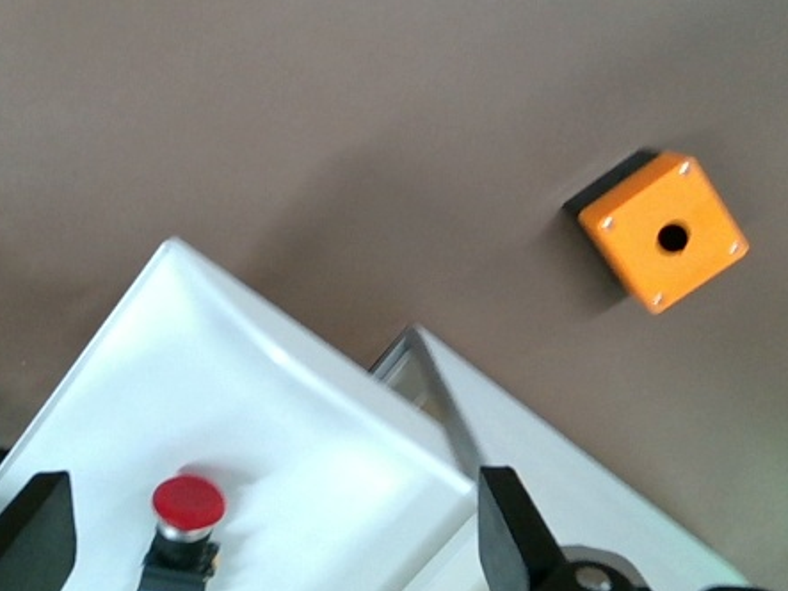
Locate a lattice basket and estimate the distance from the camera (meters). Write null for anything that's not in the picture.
null
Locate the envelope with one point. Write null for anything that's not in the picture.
null
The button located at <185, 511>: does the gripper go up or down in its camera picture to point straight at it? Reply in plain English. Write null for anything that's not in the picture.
Judging by the wrist camera, the tool tip reaches alignment with the button located at <185, 511> by moving down.
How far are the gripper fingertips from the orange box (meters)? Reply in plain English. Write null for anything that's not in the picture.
The distance from the fingertips to the orange box is 0.369 m.
